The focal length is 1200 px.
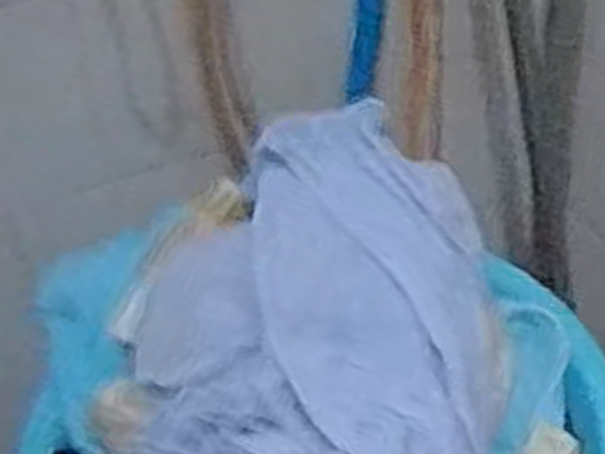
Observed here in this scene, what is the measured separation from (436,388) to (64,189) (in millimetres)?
367

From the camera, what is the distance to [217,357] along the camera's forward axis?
57.4 centimetres

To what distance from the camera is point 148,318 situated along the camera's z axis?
2.046 feet

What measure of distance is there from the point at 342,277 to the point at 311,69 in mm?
305

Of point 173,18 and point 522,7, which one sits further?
point 522,7

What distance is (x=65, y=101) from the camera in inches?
30.98

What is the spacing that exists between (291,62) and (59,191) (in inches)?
7.06

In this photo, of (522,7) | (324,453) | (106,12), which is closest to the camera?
(324,453)

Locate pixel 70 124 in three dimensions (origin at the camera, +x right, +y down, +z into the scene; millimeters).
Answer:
(-150, -67, 799)

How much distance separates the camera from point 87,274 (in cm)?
74.9

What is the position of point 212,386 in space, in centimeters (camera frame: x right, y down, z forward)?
(-4.2, 7.5, 57.1)

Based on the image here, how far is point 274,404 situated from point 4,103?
323mm

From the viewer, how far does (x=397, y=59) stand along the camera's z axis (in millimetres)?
864

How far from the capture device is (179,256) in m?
0.618

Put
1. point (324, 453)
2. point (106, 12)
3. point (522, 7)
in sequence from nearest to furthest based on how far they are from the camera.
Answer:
point (324, 453) → point (106, 12) → point (522, 7)

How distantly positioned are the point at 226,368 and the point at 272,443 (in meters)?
0.047

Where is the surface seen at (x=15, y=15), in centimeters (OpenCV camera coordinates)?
(-16.6, -12.3, 71.6)

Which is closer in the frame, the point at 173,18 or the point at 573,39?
the point at 173,18

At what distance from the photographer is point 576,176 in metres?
0.934

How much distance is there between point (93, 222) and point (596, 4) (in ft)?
1.270

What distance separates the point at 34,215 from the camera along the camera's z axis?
82.9cm

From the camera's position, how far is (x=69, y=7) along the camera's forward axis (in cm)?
72.9

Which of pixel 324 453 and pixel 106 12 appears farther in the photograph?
pixel 106 12
